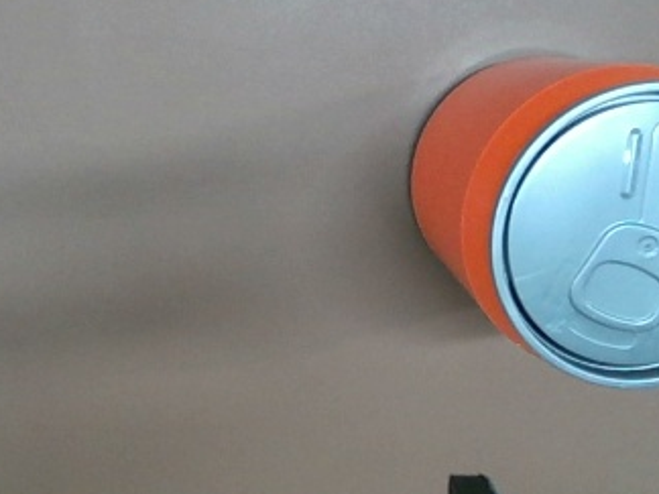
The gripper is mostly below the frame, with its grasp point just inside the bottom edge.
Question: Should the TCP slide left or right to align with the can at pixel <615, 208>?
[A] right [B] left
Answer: A

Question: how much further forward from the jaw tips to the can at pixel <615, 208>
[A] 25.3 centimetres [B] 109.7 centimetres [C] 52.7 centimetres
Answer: A

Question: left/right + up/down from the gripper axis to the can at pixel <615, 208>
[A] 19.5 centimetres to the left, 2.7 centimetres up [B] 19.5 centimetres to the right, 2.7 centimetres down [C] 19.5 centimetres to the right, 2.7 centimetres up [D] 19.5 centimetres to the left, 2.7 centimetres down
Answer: C

